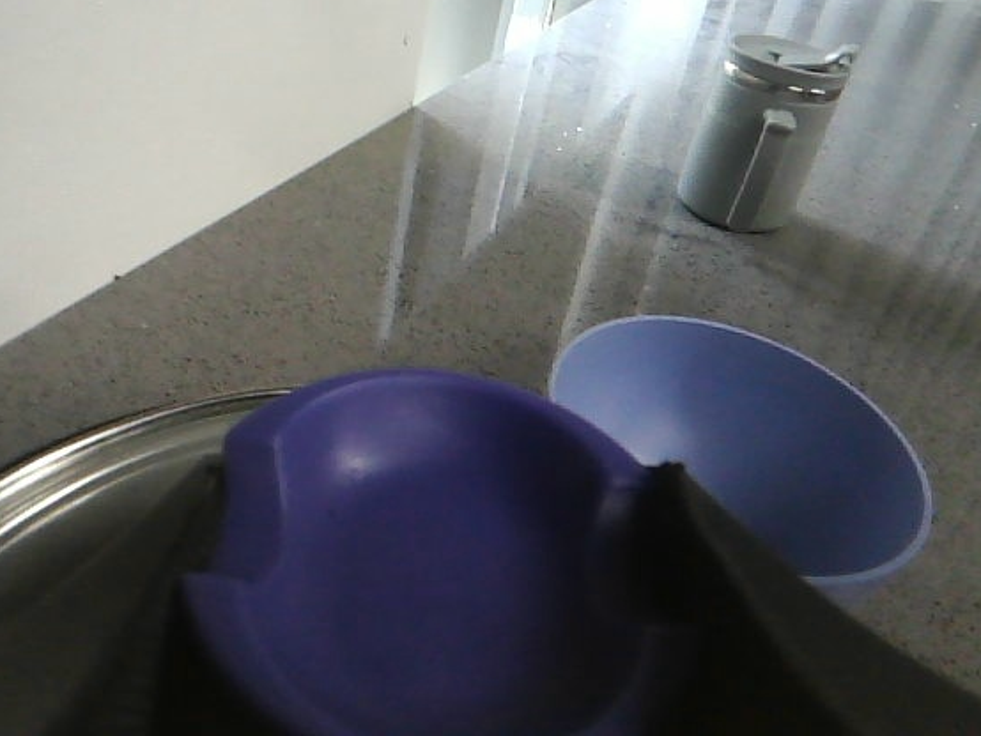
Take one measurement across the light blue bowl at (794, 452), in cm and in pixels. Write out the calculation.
Real size ≈ 14.9 cm
Edges: (604, 324), (921, 547)
Size in pixels = √((921 − 604)² + (547 − 324)²) = 388 px
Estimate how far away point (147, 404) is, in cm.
39.5
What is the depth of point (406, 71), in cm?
70.6
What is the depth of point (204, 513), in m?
0.106
